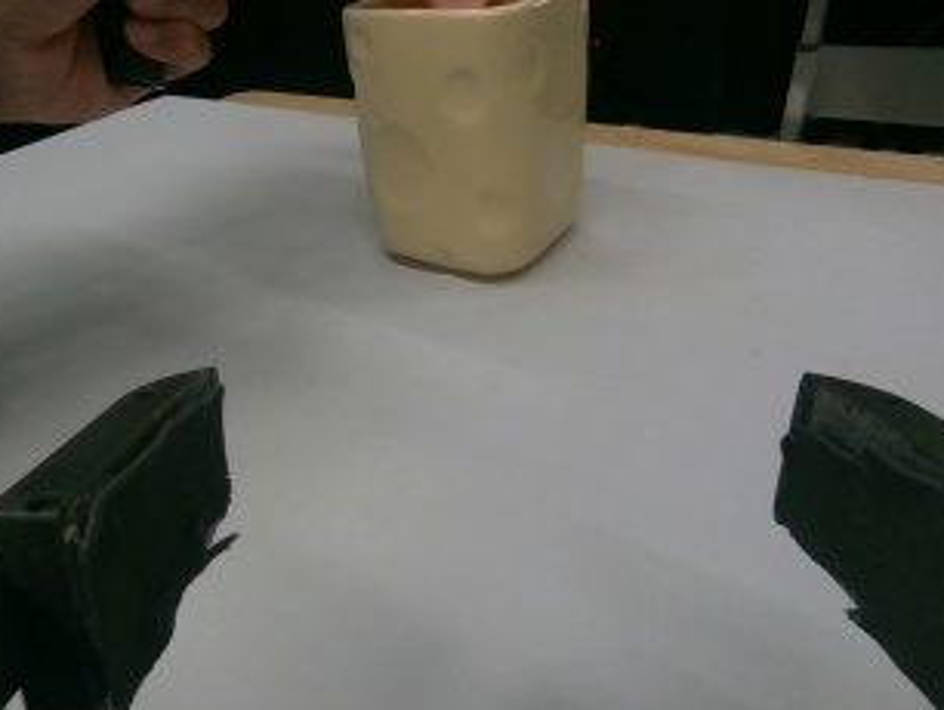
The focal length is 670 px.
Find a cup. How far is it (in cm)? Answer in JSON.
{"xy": [470, 75], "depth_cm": 24.5}
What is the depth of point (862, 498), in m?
0.08
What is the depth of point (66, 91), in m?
0.25
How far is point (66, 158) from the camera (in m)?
0.52
